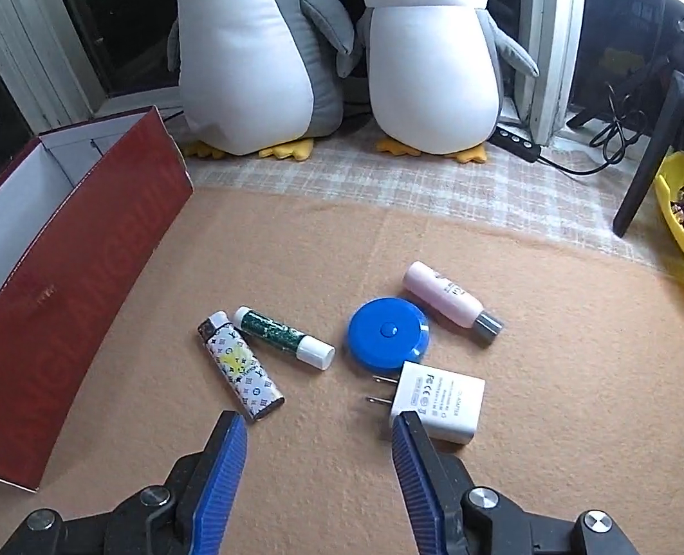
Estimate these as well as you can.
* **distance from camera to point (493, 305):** 26 cm
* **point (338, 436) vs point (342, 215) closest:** point (338, 436)
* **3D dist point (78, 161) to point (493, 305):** 43 cm
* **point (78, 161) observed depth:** 36 cm
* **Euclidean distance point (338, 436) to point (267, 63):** 31 cm
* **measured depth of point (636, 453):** 18 cm
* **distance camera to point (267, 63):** 32 cm
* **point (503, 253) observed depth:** 29 cm
